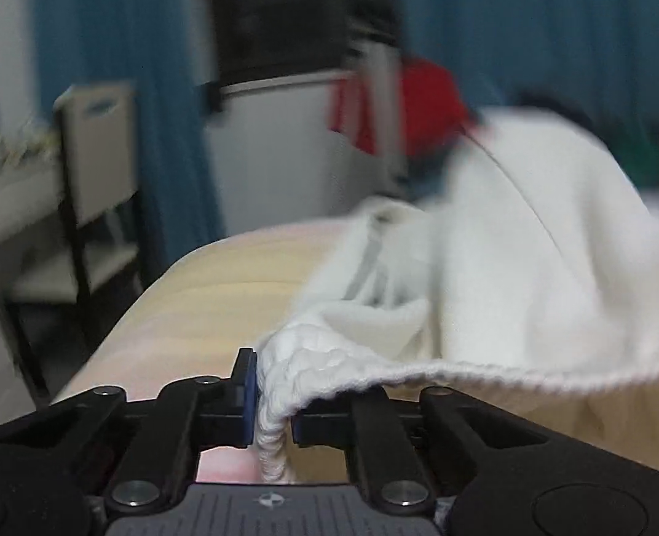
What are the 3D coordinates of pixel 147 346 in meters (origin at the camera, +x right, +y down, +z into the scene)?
(-0.186, 0.082, 0.446)

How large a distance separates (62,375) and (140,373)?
1381 mm

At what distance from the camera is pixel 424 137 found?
1344 mm

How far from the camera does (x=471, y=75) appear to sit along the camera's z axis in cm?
152.6

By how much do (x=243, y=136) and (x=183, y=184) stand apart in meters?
0.303

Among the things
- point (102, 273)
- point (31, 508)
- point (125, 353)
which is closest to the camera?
point (31, 508)

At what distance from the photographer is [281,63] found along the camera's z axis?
170.9cm

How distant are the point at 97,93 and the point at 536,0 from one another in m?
1.559

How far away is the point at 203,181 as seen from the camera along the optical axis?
5.679ft

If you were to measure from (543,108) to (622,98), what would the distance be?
0.439 meters

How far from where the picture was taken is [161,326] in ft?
1.569

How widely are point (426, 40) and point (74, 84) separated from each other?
1.400m

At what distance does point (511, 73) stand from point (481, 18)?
228 millimetres

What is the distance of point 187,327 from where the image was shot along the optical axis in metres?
0.462

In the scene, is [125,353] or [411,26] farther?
[411,26]

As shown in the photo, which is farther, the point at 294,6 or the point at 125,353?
the point at 294,6

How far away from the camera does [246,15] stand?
1.679m

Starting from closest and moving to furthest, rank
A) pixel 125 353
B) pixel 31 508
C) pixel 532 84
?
pixel 31 508 → pixel 125 353 → pixel 532 84

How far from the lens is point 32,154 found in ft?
4.417

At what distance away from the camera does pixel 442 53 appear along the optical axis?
150.6cm

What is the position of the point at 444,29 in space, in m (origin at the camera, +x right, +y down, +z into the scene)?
(0.436, -0.840, 1.473)

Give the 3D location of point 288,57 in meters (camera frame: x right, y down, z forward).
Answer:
(-0.146, -0.839, 1.715)
